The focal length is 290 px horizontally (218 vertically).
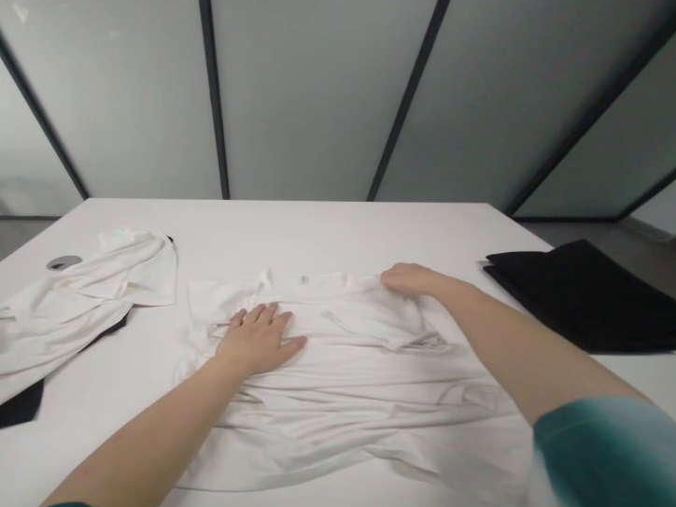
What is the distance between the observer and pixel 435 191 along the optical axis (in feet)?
7.32

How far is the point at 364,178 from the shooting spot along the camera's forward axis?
6.792 feet

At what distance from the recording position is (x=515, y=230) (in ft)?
2.90

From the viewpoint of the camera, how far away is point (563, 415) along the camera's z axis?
0.901 ft

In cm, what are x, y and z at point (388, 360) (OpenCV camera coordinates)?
(6.6, 19.6, 41.1)

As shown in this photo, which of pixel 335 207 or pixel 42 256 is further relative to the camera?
pixel 335 207

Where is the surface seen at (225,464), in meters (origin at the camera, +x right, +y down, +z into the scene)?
(-0.110, 0.286, 0.246)

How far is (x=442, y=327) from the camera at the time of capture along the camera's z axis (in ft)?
1.63

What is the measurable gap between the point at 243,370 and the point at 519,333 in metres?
0.30

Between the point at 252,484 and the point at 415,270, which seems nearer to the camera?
the point at 252,484

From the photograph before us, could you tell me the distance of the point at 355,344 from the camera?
428 mm

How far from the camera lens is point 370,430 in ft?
1.01

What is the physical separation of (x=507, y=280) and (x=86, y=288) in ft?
2.54

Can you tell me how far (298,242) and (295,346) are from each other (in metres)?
0.36

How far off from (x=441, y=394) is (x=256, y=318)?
0.27 meters

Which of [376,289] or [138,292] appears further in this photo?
[376,289]

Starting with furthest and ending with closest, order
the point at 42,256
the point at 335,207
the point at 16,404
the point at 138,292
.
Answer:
the point at 335,207
the point at 42,256
the point at 138,292
the point at 16,404

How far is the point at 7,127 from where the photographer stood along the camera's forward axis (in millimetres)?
1400

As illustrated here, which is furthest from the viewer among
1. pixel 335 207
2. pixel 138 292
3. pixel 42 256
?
pixel 335 207

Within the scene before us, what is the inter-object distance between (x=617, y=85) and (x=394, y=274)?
2.17 m

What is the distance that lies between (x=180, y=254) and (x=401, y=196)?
1899 millimetres

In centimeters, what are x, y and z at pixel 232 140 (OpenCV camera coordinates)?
(-63.2, -88.8, 173.4)

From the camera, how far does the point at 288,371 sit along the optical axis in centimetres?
35.9
